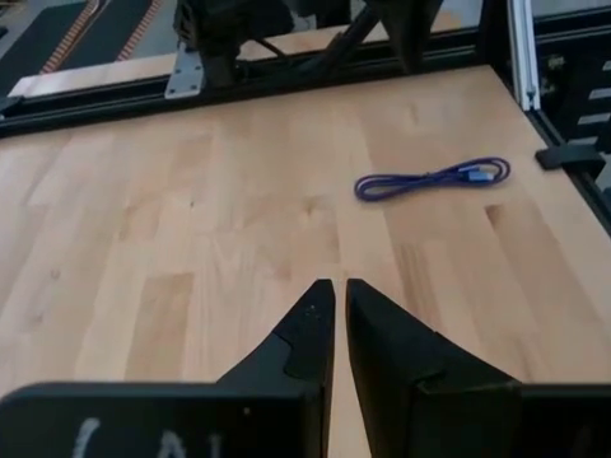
distance camera to pixel x=500, y=244: 14.4 inches
pixel x=433, y=139 to pixel x=425, y=243 straight line: 6.0 inches
camera range to pixel x=121, y=136: 21.8 inches
nearer the camera, pixel x=425, y=243 or pixel x=433, y=139: Pixel x=425, y=243
pixel x=297, y=260 distance from viewpoint: 15.1 inches
